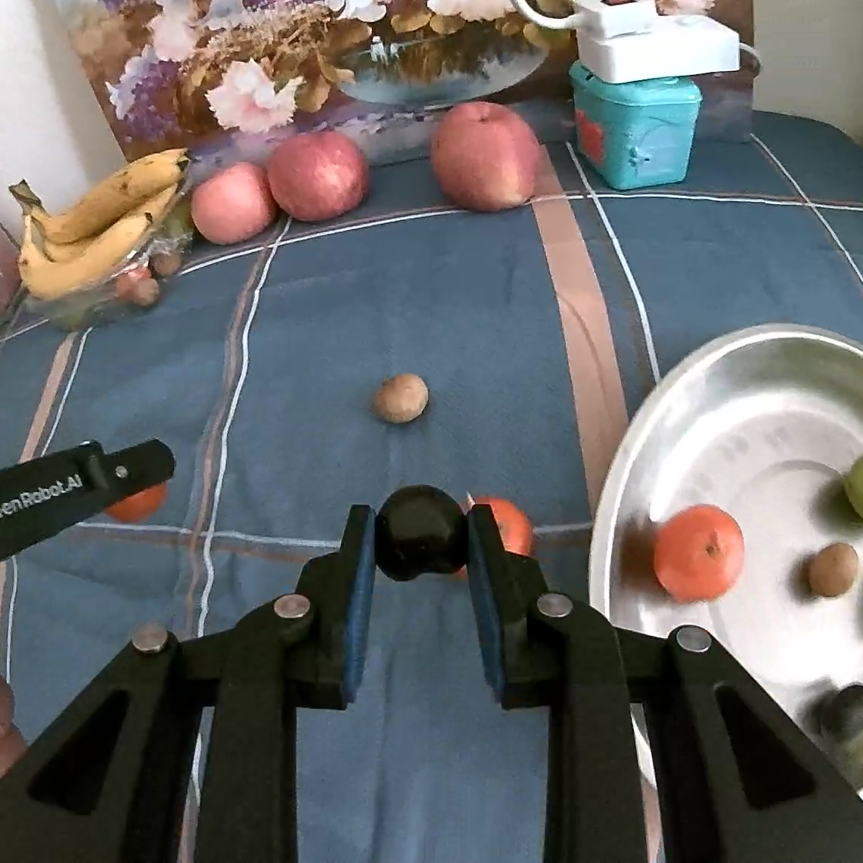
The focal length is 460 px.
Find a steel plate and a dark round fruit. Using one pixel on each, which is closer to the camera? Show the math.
Steel plate: pixel (755, 427), depth: about 18.1 cm
Dark round fruit: pixel (419, 523), depth: about 11.3 cm
Compare the depths: 11.3 < 18.1
Answer: dark round fruit
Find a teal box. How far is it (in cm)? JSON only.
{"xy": [637, 127], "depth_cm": 23.7}
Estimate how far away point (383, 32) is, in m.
0.27
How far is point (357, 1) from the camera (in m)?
0.25
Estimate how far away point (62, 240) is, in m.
0.32
